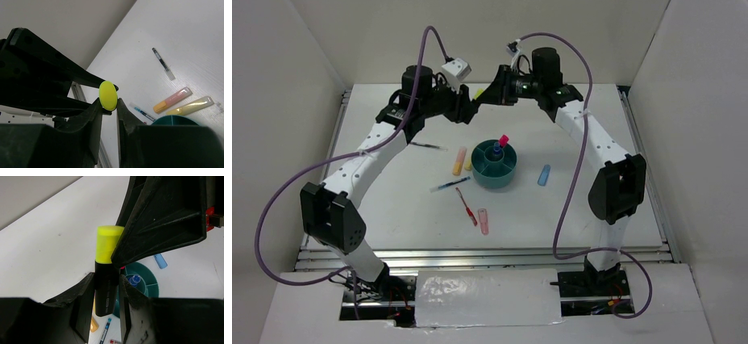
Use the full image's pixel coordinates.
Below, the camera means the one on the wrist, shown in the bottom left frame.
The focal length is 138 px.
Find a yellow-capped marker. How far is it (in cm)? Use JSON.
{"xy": [106, 244], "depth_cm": 12.2}
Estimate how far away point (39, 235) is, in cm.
45.9
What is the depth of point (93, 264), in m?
0.448
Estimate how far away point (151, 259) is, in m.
0.476
